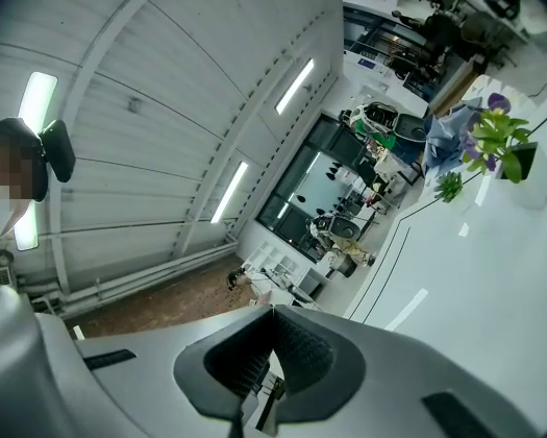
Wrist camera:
Q1. How far away from the viewer does the surface at (354, 268) sit?
A1. 2.40m

Q2. Quick one: depth of the surface at (213, 219)?
A2. 2.64m

Q3. depth of the surface at (150, 134)
A3. 1.31m

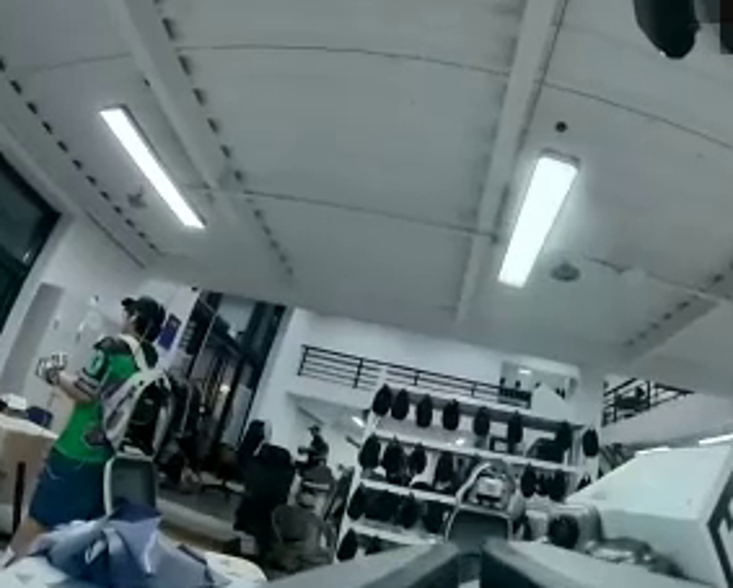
Q4. How far away from the viewer does the surface at (161, 55) sit?
A4. 2.05m

Q5. Quick one: depth of the surface at (239, 335)?
A5. 5.47m

Q6. depth of the surface at (490, 317)
A6. 3.98m

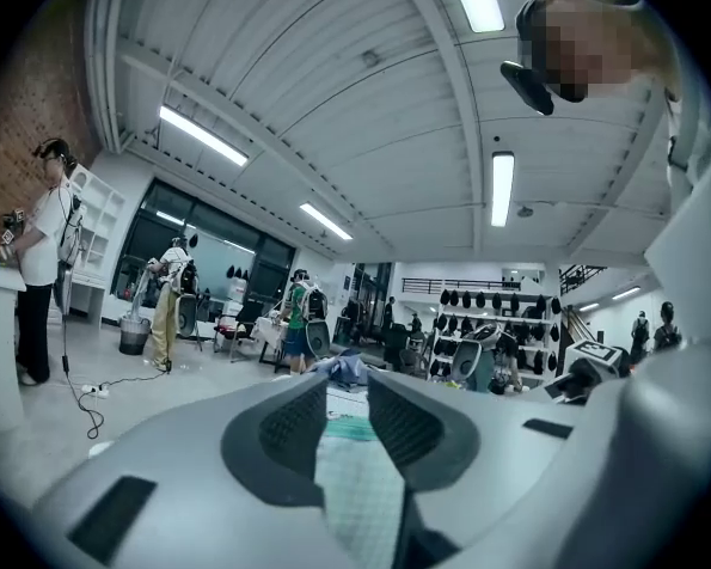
Q7. How far away from the viewer does the surface at (305, 252) sit?
A7. 4.35m

Q8. Quick one: depth of the surface at (281, 283)?
A8. 4.27m

Q9. depth of the surface at (506, 243)
A9. 2.87m

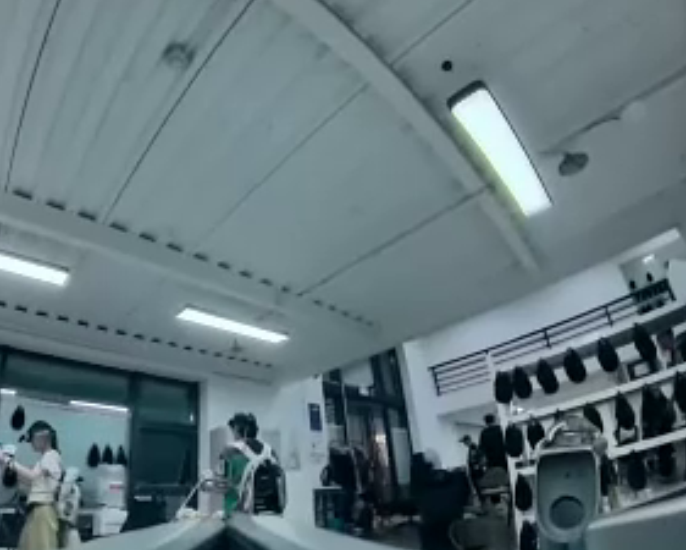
Q10. How far away from the viewer does the surface at (530, 279) sit?
A10. 3.90m

Q11. Quick one: depth of the surface at (140, 179)?
A11. 2.08m

Q12. depth of the surface at (511, 377)
A12. 3.03m

